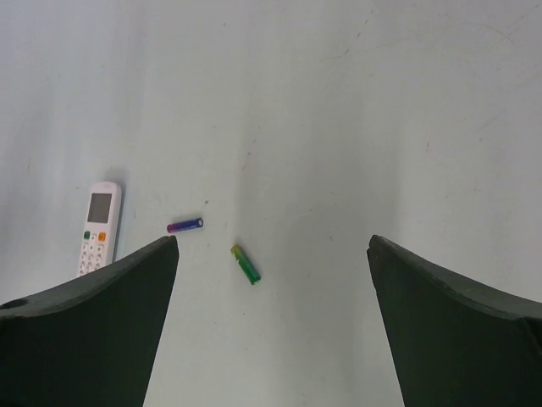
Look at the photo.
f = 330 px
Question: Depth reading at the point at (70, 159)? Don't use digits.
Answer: Forty-seven centimetres.

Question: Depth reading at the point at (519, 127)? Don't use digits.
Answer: Twenty-six centimetres.

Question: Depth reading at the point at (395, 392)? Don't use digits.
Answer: Twenty-seven centimetres.

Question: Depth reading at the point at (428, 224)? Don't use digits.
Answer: Twenty-eight centimetres.

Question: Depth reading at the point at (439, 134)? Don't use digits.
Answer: Twenty-eight centimetres.

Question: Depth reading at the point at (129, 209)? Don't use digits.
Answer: Forty-one centimetres.

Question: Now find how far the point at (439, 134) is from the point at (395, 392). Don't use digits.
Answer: Twenty-two centimetres.

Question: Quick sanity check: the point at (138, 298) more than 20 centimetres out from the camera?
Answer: No.

